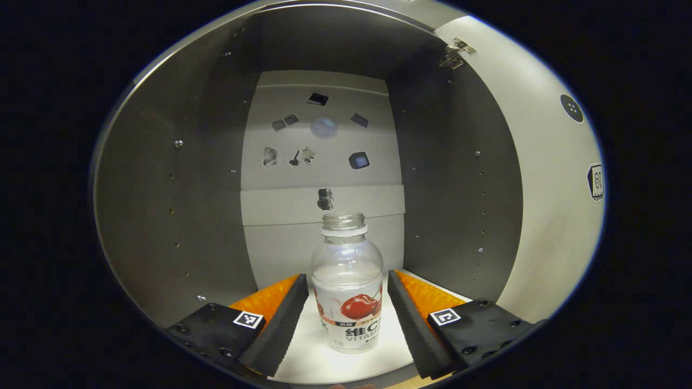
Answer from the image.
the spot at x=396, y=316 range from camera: 19.4 cm
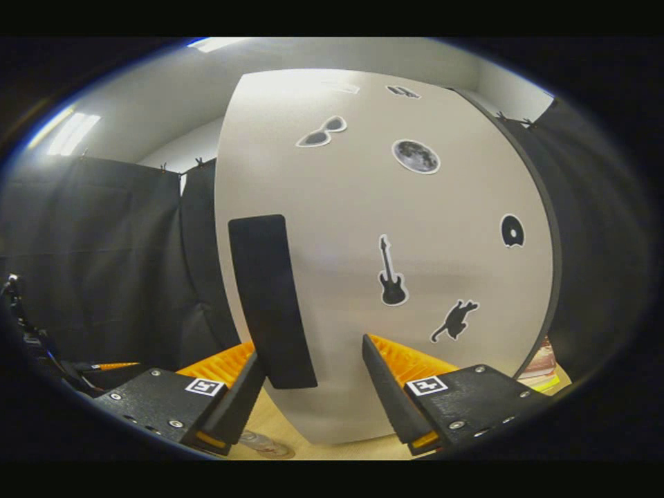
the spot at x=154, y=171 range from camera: 72.4 cm
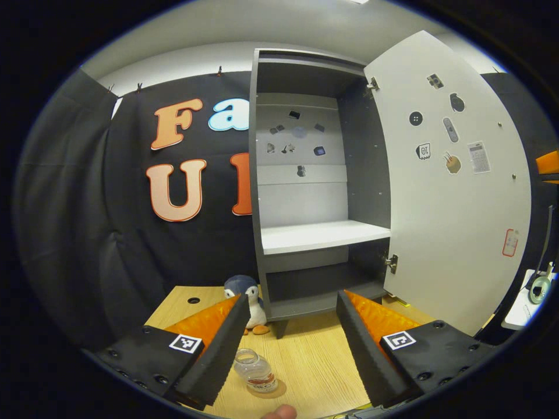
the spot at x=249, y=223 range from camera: 85.9 cm
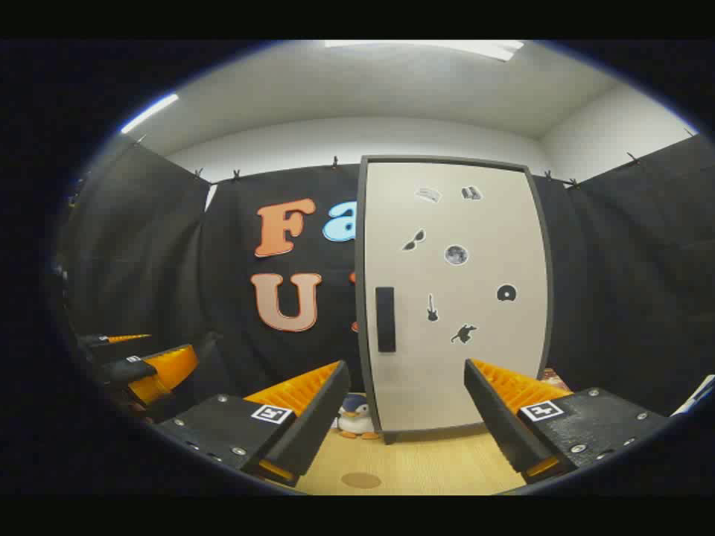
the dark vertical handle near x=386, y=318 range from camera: 49.1 cm
